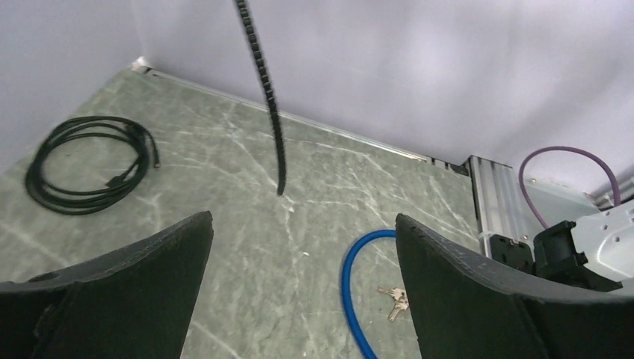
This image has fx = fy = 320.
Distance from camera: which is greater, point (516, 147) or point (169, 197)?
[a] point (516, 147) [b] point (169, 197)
a
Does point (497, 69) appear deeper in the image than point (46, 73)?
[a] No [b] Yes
b
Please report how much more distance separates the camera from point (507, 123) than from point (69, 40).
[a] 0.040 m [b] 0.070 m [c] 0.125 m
c
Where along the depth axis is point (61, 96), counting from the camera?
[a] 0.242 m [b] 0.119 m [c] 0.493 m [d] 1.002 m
c
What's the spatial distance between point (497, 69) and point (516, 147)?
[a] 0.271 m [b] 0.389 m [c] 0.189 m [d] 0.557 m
c
